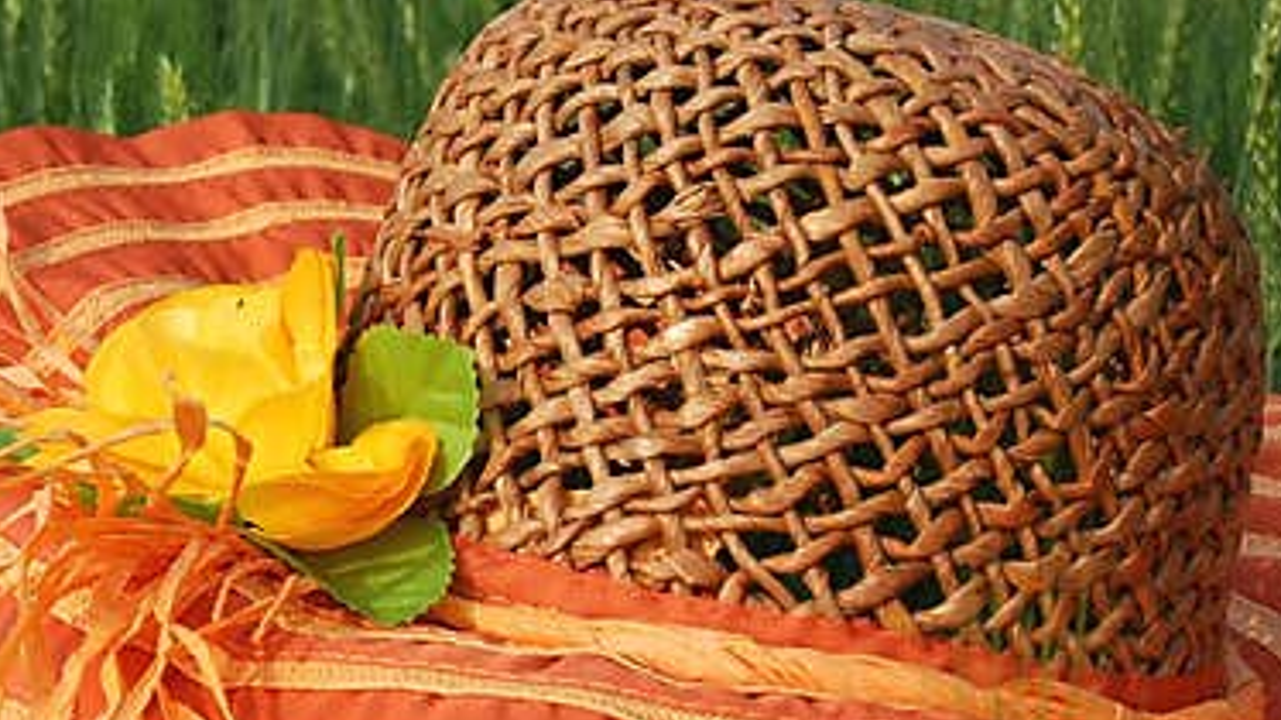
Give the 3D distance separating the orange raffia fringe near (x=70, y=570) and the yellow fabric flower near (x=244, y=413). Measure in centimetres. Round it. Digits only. 5
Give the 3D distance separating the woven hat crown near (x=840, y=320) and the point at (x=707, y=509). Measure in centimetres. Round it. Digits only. 5
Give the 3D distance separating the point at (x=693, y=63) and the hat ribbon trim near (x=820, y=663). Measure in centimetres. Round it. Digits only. 13
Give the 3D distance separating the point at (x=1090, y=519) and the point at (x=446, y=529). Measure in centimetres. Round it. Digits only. 14
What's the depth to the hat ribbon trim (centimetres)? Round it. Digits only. 87
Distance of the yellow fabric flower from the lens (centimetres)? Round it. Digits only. 90
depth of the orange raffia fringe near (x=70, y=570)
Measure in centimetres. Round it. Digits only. 88
